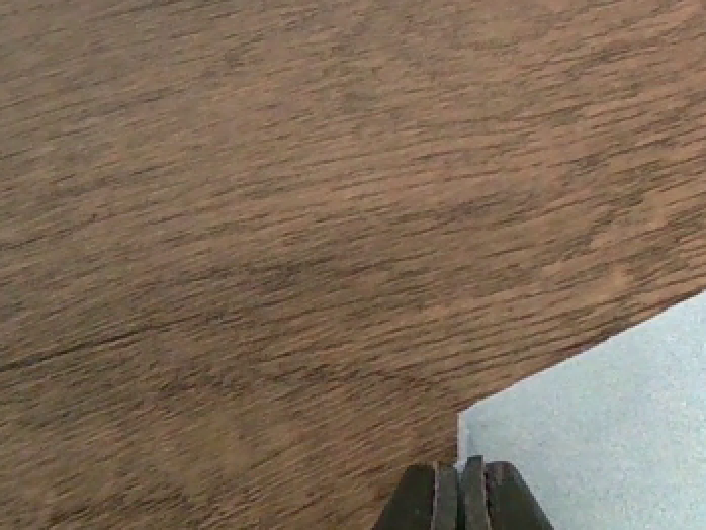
Question: For this image, determine the depth of point [516, 413].
Answer: 10.2cm

Question: What's the depth to point [96, 460]?
Answer: 10.4cm

Question: How far are point [41, 369] and point [516, 413] from each other?
Answer: 6.1cm

Question: Tell me the distance between the camera and point [316, 439].
Answer: 10.3cm

Question: Work out how far point [112, 522] is from the camera's viewpoint.
Answer: 10.2cm

